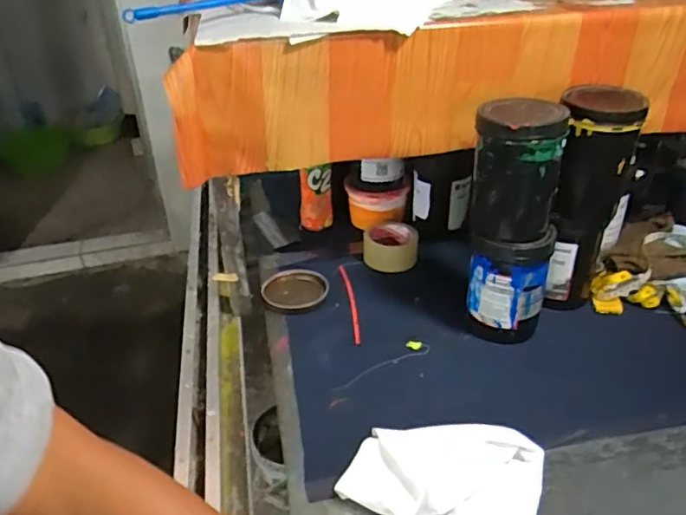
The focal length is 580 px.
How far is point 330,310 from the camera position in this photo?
911mm

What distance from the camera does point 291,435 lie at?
2.325 ft

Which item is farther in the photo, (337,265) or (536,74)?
(337,265)

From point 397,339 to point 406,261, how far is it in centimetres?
20.0

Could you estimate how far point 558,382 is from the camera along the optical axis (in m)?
0.743

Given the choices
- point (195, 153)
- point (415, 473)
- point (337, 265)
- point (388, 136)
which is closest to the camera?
point (415, 473)

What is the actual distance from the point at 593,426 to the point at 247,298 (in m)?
0.508

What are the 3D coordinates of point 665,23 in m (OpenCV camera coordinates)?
(0.437, -0.316, 0.792)

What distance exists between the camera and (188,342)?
2.680ft

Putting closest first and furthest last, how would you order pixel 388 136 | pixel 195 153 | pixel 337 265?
pixel 195 153, pixel 388 136, pixel 337 265

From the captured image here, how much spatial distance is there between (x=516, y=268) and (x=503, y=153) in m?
0.153

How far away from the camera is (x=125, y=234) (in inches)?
97.08

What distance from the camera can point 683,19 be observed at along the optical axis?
783mm

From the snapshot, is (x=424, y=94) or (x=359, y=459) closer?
(x=359, y=459)

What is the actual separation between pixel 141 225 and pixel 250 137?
1.961 meters

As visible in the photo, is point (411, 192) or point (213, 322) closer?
point (213, 322)

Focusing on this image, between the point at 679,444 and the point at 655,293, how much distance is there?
27.9 cm

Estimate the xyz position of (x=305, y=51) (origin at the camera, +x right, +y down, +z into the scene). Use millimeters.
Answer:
(-46, -249, 708)

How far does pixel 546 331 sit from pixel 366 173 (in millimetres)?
417

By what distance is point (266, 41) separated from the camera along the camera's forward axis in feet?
2.266

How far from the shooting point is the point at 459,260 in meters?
0.983

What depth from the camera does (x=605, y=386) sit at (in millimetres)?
745

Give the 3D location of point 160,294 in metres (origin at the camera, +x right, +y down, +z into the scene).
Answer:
(-0.710, 0.143, 2.274)
